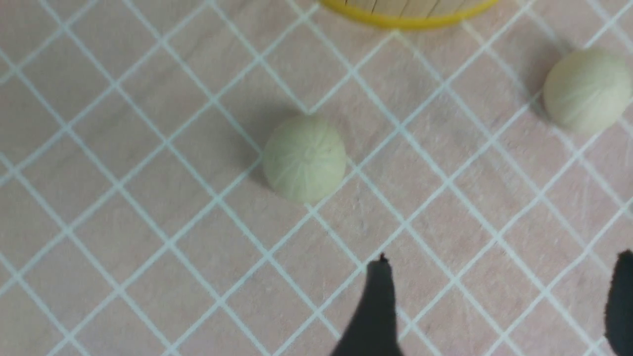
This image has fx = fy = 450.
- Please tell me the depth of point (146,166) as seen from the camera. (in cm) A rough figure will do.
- ~29 centimetres
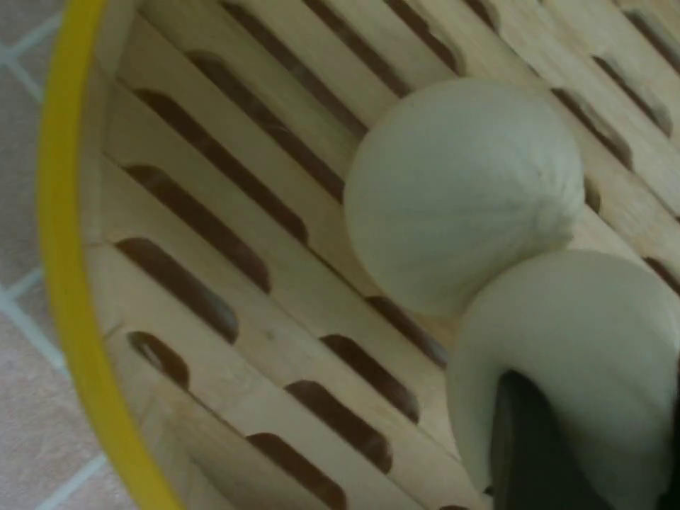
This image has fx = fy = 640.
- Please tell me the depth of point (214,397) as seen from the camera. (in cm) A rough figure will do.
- ~15 centimetres
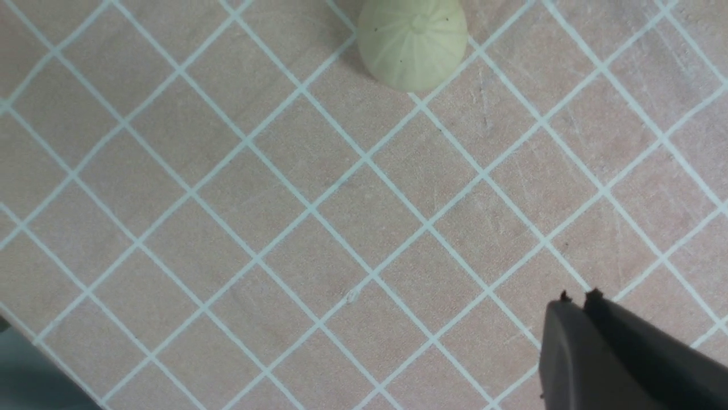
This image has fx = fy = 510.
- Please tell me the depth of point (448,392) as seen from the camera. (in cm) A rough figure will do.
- ~28 centimetres
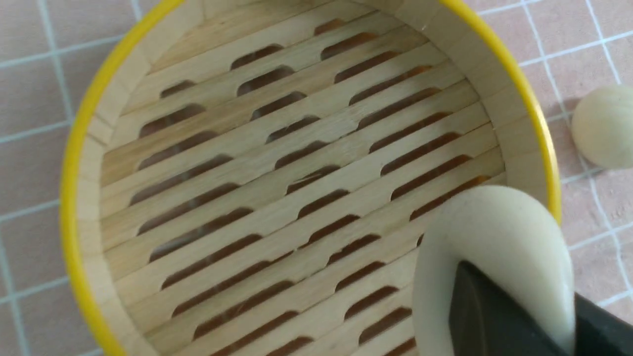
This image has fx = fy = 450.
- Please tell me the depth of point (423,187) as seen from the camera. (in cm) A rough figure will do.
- ~24 centimetres
